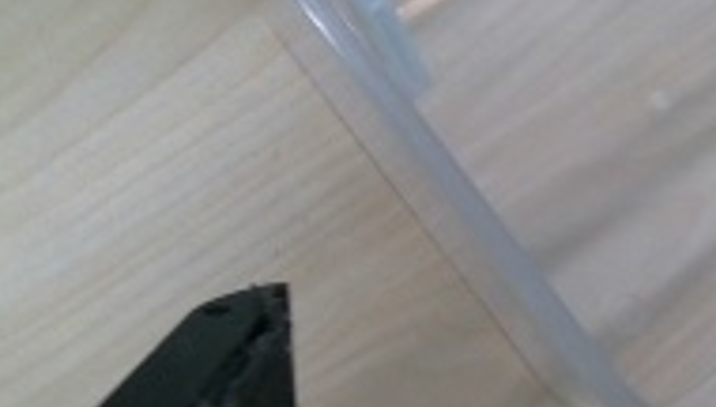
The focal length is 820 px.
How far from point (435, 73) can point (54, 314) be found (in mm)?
121

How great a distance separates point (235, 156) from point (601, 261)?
0.104m

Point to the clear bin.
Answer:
(672, 186)

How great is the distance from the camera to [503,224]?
0.222 meters

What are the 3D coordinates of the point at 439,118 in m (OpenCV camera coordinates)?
(0.023, -0.023, 0.231)

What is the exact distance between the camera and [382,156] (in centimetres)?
23.0

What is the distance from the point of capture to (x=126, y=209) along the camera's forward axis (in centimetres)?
23.4

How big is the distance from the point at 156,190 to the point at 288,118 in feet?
0.133

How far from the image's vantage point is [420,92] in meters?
0.233

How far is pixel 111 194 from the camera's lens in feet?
0.773

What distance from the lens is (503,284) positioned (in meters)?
0.218

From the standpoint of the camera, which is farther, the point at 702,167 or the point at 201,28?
the point at 201,28

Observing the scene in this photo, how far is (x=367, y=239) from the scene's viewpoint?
22.5 centimetres

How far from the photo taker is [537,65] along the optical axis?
0.232m

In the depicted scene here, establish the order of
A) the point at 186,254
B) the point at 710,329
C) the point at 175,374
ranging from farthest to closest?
1. the point at 186,254
2. the point at 710,329
3. the point at 175,374

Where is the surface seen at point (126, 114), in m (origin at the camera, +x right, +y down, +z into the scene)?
(-0.062, -0.023, 0.241)

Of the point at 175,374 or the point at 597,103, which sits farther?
the point at 597,103

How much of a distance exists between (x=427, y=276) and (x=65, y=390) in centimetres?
9.9
